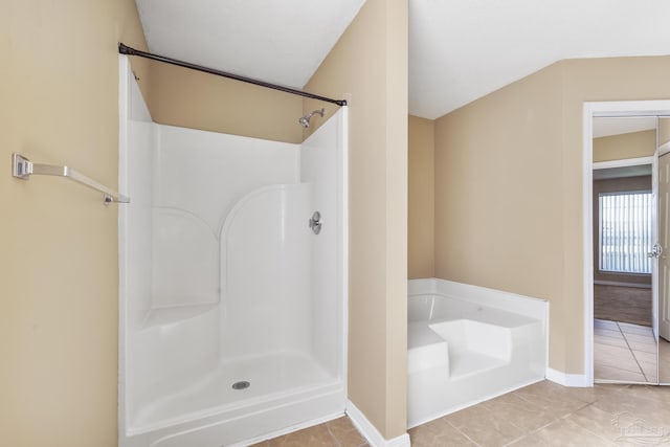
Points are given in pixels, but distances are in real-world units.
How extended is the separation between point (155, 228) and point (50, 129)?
1548 mm

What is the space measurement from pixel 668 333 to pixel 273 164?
128 inches

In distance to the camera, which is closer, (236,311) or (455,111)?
(236,311)

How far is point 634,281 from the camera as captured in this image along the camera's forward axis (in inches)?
90.5

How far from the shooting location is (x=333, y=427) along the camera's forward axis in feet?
5.31

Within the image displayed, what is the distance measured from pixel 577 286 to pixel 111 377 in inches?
108

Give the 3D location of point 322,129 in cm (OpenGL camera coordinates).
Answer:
(-9, 67, -212)

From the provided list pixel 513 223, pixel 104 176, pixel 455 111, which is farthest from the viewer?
pixel 455 111

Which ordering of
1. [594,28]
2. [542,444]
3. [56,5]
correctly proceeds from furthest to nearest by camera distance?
[594,28] → [542,444] → [56,5]

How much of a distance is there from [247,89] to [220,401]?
236 cm

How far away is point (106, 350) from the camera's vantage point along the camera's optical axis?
1153mm

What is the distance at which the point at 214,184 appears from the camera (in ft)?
7.85

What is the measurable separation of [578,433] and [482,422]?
47 centimetres

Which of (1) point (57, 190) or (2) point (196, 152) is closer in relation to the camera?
(1) point (57, 190)

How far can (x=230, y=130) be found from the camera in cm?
254

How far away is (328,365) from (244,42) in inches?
88.5

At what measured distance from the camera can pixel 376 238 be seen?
154 cm

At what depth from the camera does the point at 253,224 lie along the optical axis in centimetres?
243

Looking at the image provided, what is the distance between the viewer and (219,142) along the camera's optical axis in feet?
7.89

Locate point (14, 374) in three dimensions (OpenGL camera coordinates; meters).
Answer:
(-0.64, -0.30, -0.59)

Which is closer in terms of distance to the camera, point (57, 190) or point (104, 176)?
point (57, 190)

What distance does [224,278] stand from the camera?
231 centimetres

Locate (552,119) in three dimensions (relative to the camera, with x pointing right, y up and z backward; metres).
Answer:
(1.58, 0.76, -2.18)
